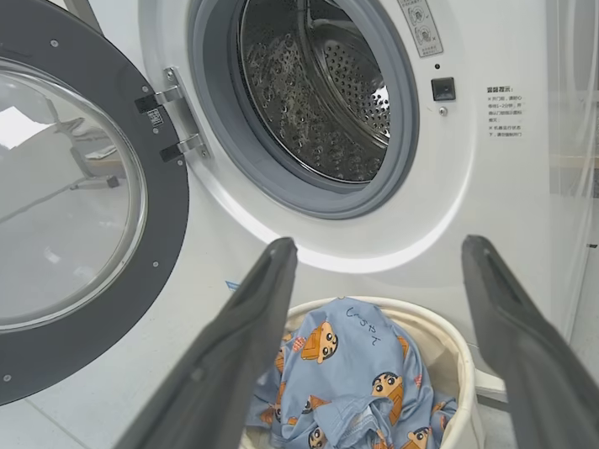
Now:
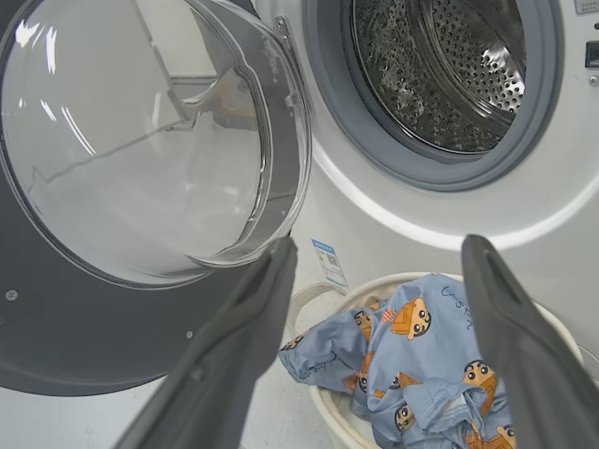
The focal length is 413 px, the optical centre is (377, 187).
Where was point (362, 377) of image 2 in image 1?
[277, 408]
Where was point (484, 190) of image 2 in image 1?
[374, 214]
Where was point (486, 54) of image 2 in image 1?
[377, 92]
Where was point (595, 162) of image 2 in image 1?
[457, 179]
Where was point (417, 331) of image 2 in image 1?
[326, 354]
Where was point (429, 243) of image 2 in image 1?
[333, 269]
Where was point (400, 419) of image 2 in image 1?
[314, 441]
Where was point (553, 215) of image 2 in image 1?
[434, 230]
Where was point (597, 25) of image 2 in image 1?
[437, 65]
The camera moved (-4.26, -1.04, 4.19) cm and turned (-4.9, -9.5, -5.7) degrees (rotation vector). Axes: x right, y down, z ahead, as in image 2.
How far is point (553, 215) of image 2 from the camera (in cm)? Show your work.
Match in image 1: (434, 230)
Lens distortion: small
Without the rotation = (434, 230) rotated by (4.9, 9.5, 5.7) degrees = (502, 205)
Disparity in x = 502 - 553 = -51 px
Pixels from centre = 502 - 377 = 125 px
Depth = (focal length * move right - pixels from centre * move ahead) / disparity = (413 * (-4.26) - 125 * 4.19) / (-51) = (-1759.38 - 523.75) / (-51) = -2283.13 / (-51) = 44.8 cm
